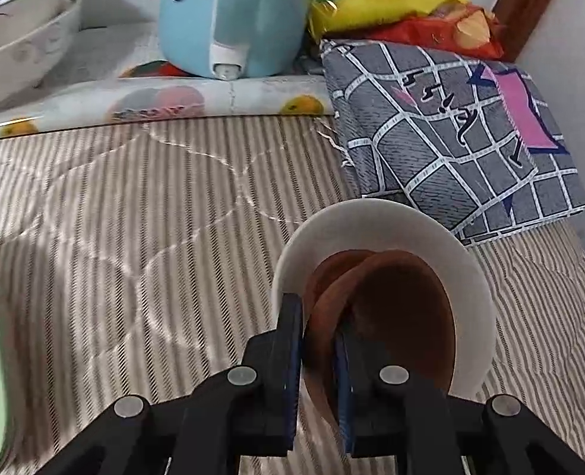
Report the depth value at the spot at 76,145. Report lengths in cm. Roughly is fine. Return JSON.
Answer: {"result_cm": 25}
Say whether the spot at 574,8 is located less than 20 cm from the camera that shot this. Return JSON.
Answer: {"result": false}
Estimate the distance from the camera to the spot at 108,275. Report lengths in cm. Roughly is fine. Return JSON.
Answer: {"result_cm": 20}
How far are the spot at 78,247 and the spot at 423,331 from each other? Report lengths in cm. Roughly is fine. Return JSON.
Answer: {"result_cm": 21}
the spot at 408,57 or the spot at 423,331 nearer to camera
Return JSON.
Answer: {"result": "spot at 423,331"}
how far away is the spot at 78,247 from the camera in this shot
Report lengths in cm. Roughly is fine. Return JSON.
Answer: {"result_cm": 21}
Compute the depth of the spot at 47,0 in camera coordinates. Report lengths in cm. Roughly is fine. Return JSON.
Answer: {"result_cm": 21}
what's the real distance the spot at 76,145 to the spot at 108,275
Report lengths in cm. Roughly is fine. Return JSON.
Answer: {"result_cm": 12}
